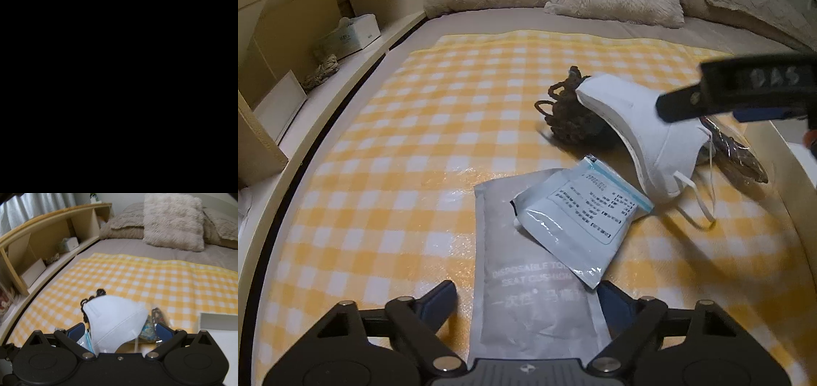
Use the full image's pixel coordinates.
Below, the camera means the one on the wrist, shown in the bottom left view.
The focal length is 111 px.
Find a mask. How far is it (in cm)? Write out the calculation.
Location: (117, 319)
Opposite edges: (90, 328), (148, 315)
Size in the image = sqrt((148 - 90)**2 + (328 - 315)**2) = 59 px
Physical size ~ 11.1 cm
Depth = focal length * physical size / size in the image = 111 * 11.1 / 59 = 20.9 cm
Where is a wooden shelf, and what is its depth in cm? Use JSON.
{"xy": [44, 242], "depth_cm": 55.0}
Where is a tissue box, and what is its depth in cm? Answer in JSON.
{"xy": [69, 244], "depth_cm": 59.8}
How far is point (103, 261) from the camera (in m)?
0.470
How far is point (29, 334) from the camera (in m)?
0.227
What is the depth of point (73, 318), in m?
0.265
